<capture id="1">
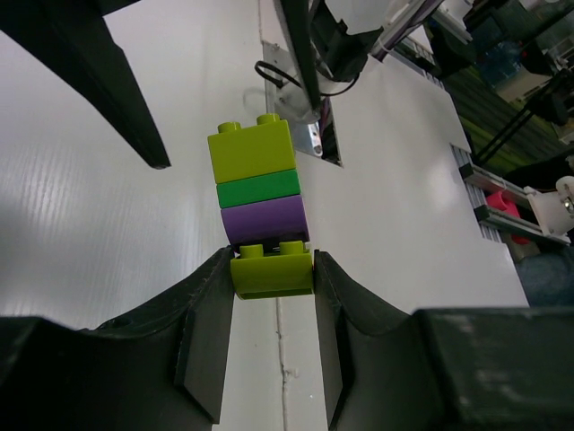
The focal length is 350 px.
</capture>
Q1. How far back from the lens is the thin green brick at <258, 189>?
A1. The picture puts the thin green brick at <258, 189> at a depth of 0.133 metres.

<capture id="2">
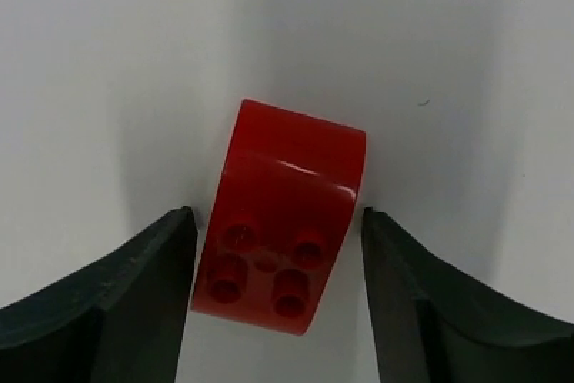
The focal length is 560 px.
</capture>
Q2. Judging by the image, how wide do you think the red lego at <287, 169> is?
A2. Side to side, the width of the red lego at <287, 169> is about 0.031 metres.

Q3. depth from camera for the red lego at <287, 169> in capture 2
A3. The red lego at <287, 169> in capture 2 has a depth from the camera of 0.124 metres.

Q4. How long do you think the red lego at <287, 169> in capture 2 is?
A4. Measured end to end, the red lego at <287, 169> in capture 2 is approximately 0.055 metres.

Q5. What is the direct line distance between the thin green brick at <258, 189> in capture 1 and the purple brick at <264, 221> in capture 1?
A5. Going straight from the thin green brick at <258, 189> in capture 1 to the purple brick at <264, 221> in capture 1 covers 0.012 metres.

